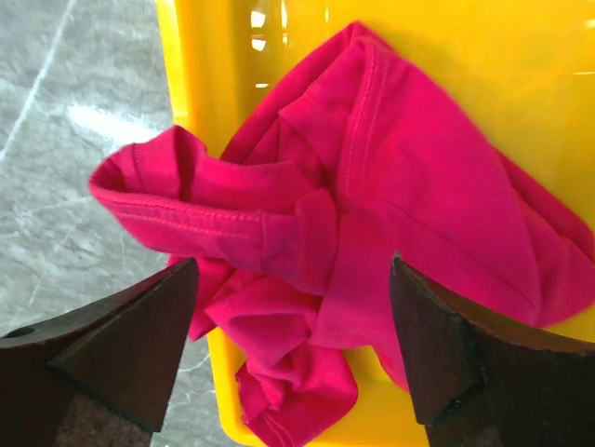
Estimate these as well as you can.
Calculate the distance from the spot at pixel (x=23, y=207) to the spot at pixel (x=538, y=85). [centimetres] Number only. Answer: 37.9
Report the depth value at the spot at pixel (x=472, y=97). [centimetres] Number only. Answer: 21.3
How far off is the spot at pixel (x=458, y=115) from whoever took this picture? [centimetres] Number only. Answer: 18.6
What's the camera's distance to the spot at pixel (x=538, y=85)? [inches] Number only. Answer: 8.1
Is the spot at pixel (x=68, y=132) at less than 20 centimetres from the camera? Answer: No.
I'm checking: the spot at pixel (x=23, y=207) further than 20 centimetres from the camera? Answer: Yes.
